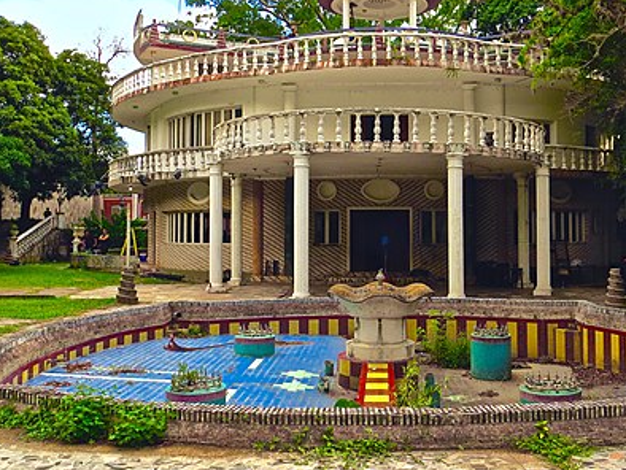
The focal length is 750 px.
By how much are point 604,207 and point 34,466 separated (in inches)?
918

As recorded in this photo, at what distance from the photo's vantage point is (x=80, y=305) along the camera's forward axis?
19010mm

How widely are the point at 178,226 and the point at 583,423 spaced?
22217mm

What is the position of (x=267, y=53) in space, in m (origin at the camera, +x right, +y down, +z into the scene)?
(-1.42, -5.72, 23.36)

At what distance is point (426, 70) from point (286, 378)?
40.5 feet

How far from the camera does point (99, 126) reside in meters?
40.8

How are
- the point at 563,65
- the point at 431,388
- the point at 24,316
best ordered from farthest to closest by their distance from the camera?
the point at 563,65 → the point at 24,316 → the point at 431,388

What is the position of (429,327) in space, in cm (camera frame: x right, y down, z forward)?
(252, 200, 1607)

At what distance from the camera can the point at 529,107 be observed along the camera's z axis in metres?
24.3

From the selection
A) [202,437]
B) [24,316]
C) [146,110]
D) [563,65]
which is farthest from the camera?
[146,110]

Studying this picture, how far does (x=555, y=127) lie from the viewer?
24.7 metres

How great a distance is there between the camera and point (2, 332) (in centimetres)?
1466

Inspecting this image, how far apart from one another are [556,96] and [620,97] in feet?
12.5

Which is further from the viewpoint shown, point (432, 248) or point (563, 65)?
point (432, 248)

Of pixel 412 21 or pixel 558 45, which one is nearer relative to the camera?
pixel 558 45

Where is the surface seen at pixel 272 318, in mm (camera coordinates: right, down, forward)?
(-912, 1899, 17358)

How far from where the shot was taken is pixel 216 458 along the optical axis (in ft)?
24.6

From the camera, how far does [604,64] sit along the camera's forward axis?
68.2 feet

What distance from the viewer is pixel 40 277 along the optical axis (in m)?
28.4

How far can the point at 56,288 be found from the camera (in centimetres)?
2410

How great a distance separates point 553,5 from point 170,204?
618 inches

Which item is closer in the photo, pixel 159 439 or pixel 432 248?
pixel 159 439

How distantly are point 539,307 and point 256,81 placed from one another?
12.2 meters
